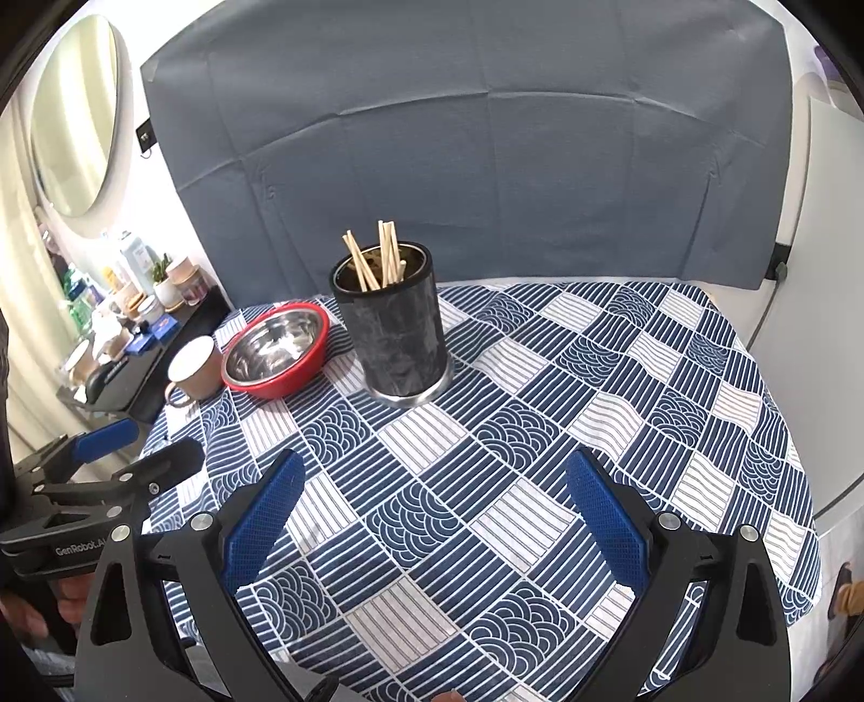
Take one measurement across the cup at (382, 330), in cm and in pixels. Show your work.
True size ≈ 9.6 cm
Opposite edges: (351, 339), (440, 315)
Apparent size = sqrt((440 - 351)^2 + (339 - 315)^2) = 92 px
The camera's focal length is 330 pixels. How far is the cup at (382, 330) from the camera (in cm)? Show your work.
Distance = focal length * true size / apparent size = 330 * 9.6 / 92 = 34.4 cm
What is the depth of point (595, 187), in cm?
39.6
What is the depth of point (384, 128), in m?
0.373
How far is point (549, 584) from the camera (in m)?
0.228
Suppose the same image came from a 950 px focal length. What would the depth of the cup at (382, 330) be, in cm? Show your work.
Distance = focal length * true size / apparent size = 950 * 9.6 / 92 = 99.1 cm
